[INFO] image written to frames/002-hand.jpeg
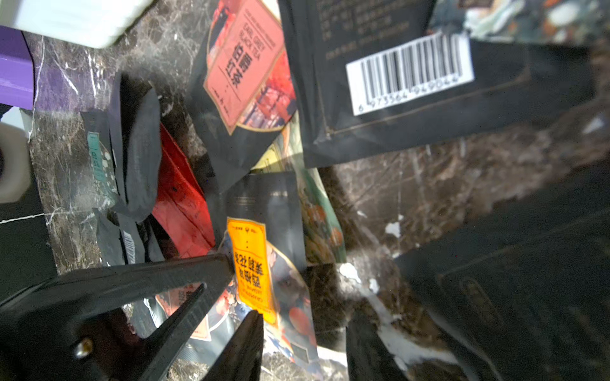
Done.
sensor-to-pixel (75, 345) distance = 8.0cm.
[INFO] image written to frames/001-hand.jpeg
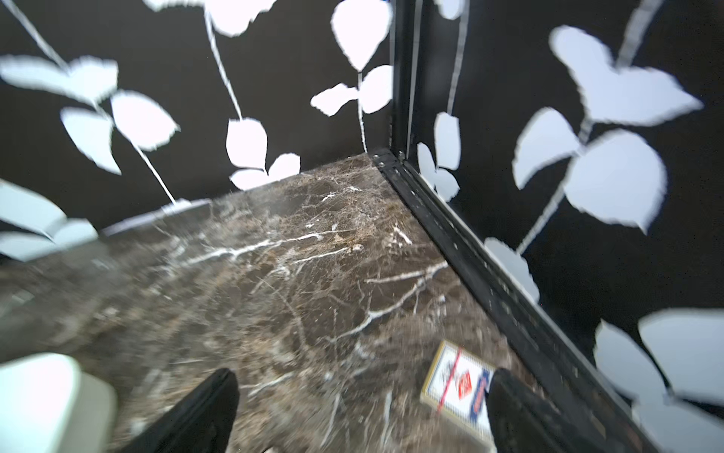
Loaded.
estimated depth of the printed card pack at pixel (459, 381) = 24.3cm.
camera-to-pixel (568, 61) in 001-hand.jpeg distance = 23.6cm.
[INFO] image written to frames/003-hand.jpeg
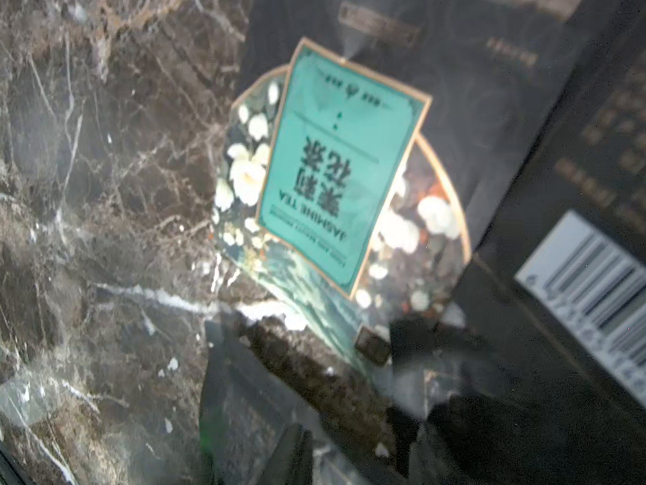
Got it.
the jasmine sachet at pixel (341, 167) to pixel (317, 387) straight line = 6.5cm.
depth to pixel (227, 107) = 12.1cm.
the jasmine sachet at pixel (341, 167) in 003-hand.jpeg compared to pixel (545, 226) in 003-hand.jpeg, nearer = Pixel (545, 226) in 003-hand.jpeg.
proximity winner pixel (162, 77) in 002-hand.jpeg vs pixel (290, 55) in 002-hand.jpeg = Pixel (290, 55) in 002-hand.jpeg.
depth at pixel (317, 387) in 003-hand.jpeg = 11.9cm.
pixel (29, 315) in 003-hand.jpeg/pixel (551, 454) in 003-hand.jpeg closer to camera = Pixel (551, 454) in 003-hand.jpeg.
